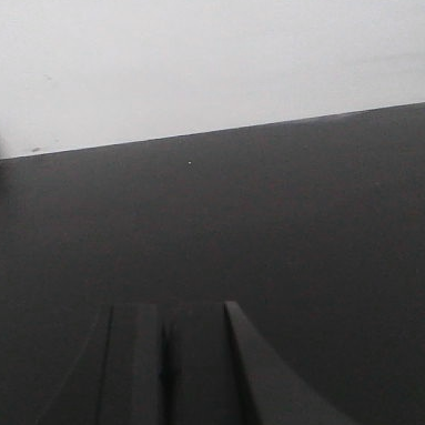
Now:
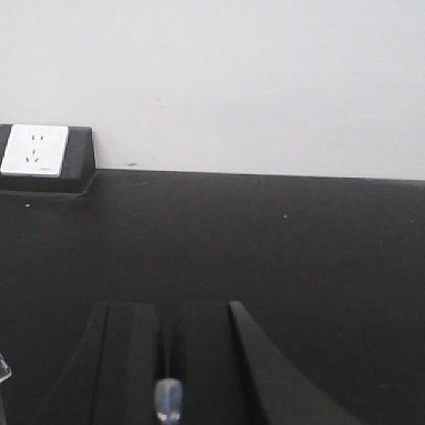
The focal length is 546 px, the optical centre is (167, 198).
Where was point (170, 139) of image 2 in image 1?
[68, 117]
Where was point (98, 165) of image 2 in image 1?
[0, 156]
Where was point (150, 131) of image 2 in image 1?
[47, 112]
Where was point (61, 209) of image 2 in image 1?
out of view
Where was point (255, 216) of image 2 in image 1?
[161, 168]
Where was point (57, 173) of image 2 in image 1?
out of view
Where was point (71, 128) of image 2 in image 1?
out of view
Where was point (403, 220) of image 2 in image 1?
[299, 146]
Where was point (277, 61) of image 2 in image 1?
[157, 21]
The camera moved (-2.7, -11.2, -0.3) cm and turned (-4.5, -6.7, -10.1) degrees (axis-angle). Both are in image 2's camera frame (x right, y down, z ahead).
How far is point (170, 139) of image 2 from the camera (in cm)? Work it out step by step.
Same point in image 1: (68, 117)
Lens distortion: small
Without the rotation = (68, 117) rotated by (4.5, 6.7, 10.1) degrees = (151, 63)
Disparity in y = 63 - 139 = -76 px
Pixels from centre = 63 - 198 = -135 px
Depth = (focal length * move down - pixels from centre * move ahead) / disparity = (546 * (-11.2) - (-135) * (-0.3)) / (-76) = (-6115.2 - 40.5) / (-76) = -6155.7 / (-76) = 81.0 cm
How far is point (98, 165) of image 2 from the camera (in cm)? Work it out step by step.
Same point in image 1: (0, 156)
Lens distortion: small
Without the rotation = (0, 156) rotated by (4.5, 6.7, 10.1) degrees = (79, 92)
Disparity in y = 92 - 165 = -73 px
Pixels from centre = 92 - 198 = -106 px
Depth = (focal length * move down - pixels from centre * move ahead) / disparity = (546 * (-11.2) - (-106) * (-0.3)) / (-73) = (-6115.2 - 31.8) / (-73) = -6147 / (-73) = 84.2 cm
